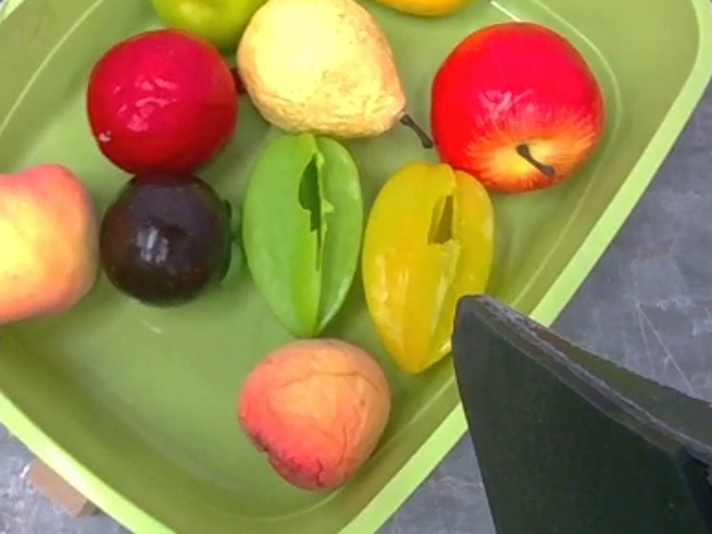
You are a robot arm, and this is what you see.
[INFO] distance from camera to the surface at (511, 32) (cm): 37.8
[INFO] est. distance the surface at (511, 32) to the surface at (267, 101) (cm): 11.8
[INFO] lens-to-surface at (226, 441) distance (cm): 37.3
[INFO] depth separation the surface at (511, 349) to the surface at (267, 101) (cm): 25.3
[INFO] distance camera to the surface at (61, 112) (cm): 41.0
